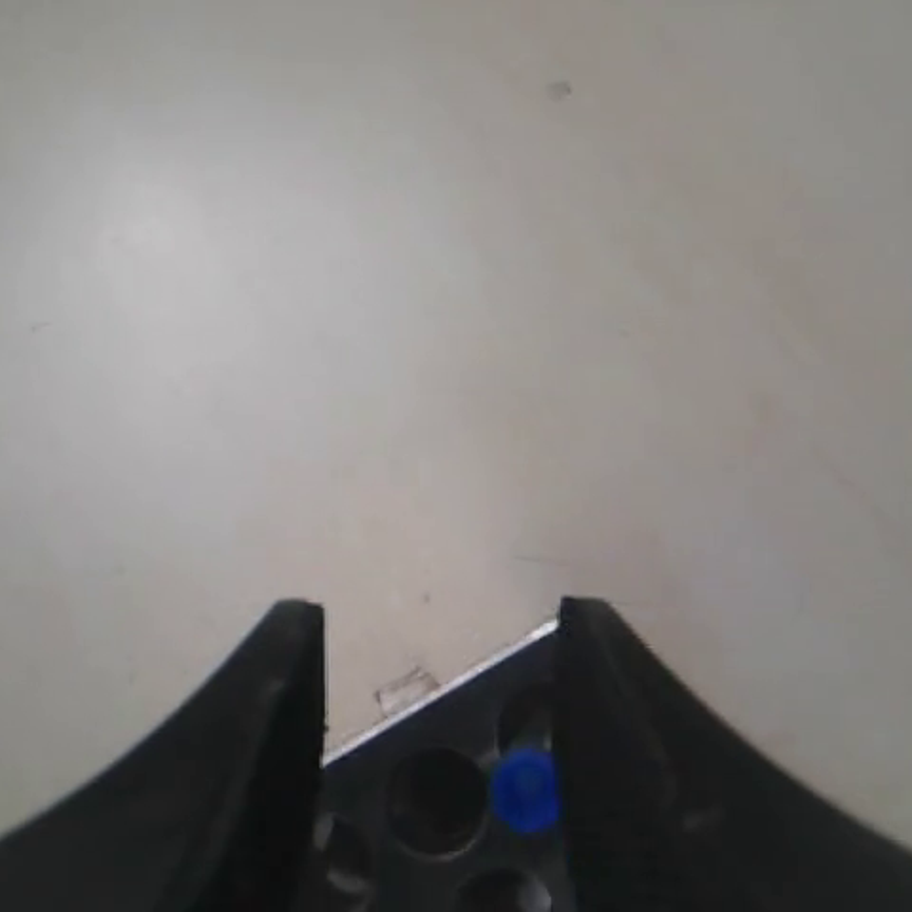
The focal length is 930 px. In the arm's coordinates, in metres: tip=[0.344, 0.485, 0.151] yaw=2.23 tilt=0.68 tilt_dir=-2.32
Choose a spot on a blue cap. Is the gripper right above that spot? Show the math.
Blue cap: at (525, 791)
Going straight down, the gripper lands at: (482, 688)
Offset right in the picture ~ 0.009 m
Offset up in the picture ~ -0.017 m
Picture right, in the arm's axes = (cos(yaw), sin(yaw)) = (cos(2.23), sin(2.23)) = (-0.612, 0.790)
Picture up, in the arm's axes = (-sin(yaw), cos(yaw)) = (-0.790, -0.612)
Move = offset right * picture right + offset up * picture up = 0.009 * (-0.612, 0.790) + (-0.017) * (-0.790, -0.612) = (0.008, 0.018) m
Goal = tip + move = (0.344, 0.485) + (0.008, 0.018) = (0.352, 0.503) m
Distance to move = sqrt(0.008**2 + 0.018**2) = 0.01970 m
Lined up (within 0.02 m)? 0.01970 < 0.02, so yes
